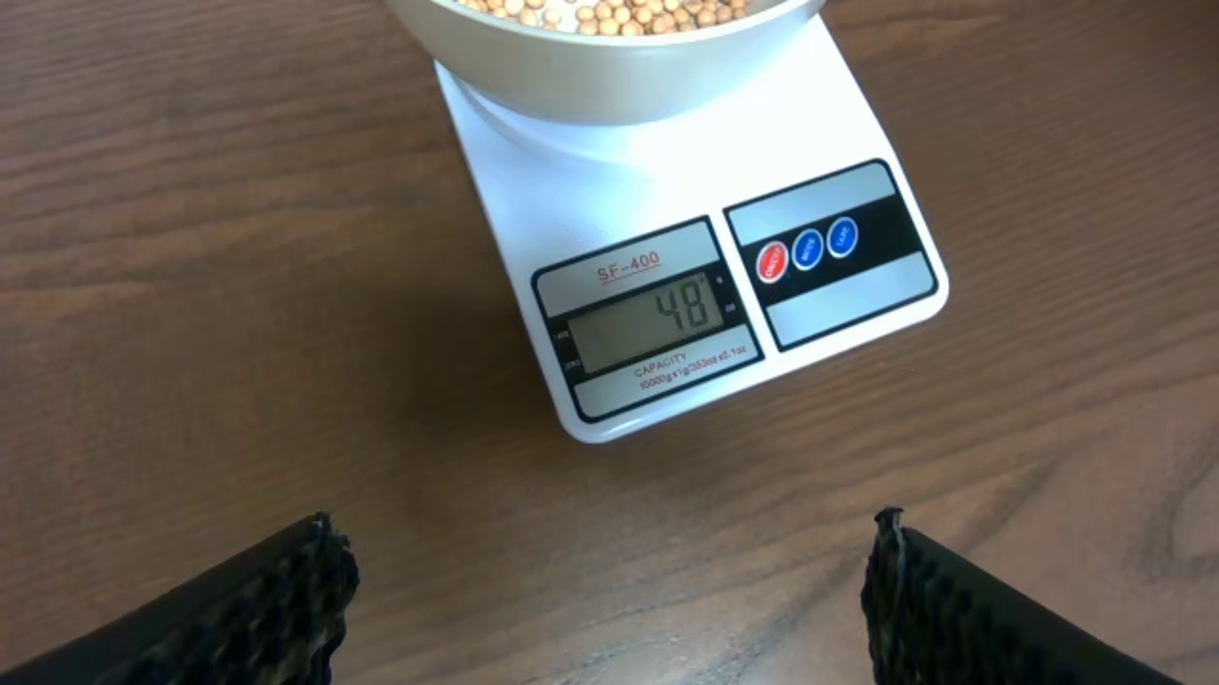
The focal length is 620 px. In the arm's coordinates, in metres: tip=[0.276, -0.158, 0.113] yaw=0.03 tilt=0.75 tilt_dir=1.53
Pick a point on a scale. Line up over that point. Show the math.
Scale: at (713, 238)
Spot straight below the gripper: (588, 546)
Offset right in the image: about 0.043 m
Offset up in the image: about 0.105 m
Image right, in the arm's axes = (cos(yaw), sin(yaw)) = (cos(0.03), sin(0.03)) = (1.000, 0.030)
Image up, in the arm's axes = (-sin(yaw), cos(yaw)) = (-0.030, 1.000)
Move = offset right * image right + offset up * image up = 0.043 * (1.000, 0.030) + 0.105 * (-0.030, 1.000) = (0.040, 0.106) m
Goal = tip + move = (0.276, -0.158) + (0.040, 0.106) = (0.316, -0.052) m
Distance to move = sqrt(0.040^2 + 0.106^2) = 0.113 m
Lined up to begin with (within 0.02 m)? 0.113 >= 0.02, so no
